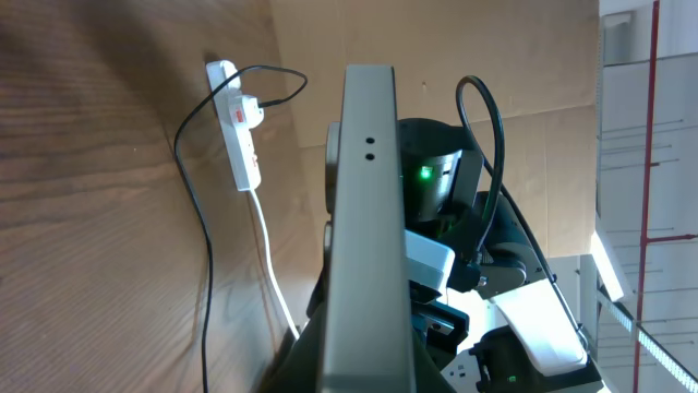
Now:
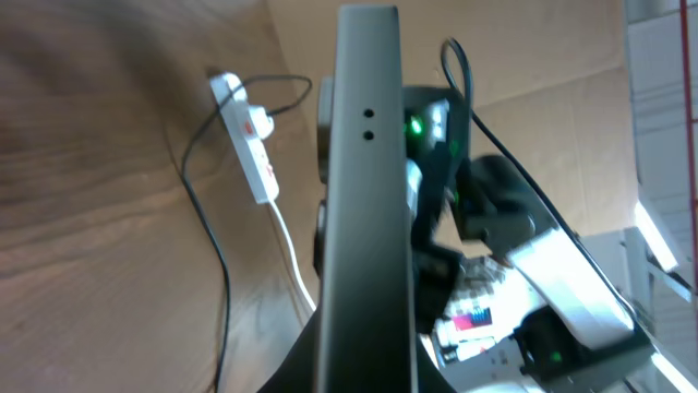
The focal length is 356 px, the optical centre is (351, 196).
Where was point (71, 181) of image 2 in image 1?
[64, 144]
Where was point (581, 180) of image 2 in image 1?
[546, 206]
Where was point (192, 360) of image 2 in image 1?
[161, 335]
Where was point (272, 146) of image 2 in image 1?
[258, 137]
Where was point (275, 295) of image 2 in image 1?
[246, 282]
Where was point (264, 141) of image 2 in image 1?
[252, 130]
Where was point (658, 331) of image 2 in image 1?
[599, 356]
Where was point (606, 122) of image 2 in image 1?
[575, 155]
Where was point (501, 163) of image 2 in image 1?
moved
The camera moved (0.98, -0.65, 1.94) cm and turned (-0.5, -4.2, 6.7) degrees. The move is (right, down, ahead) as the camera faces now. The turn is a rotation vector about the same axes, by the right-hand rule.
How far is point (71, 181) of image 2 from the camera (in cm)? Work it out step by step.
Same point in image 1: (64, 144)
Lens distortion: small
With the camera's turn undone = (64, 144) rotated by (0.5, 4.2, -6.7) degrees = (100, 174)
Shift in x = 100 - 71 = 29 px
Pixels from centre = 100 - 351 = -251 px
Depth = (focal length × move right - pixels from centre × move ahead) / shift = (356 × 0.98 - (-251) × 1.94) / 29 = (348.88 - (-486.94)) / 29 = 835.82 / 29 = 28.8 cm
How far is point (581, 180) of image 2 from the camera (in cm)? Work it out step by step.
Same point in image 1: (546, 206)
Lens distortion: small
With the camera's turn undone = (546, 206) rotated by (0.5, 4.2, -6.7) degrees = (581, 178)
Shift in y = 178 - 180 = -2 px, too small to triangulate
Depth ≈ 89.6 cm
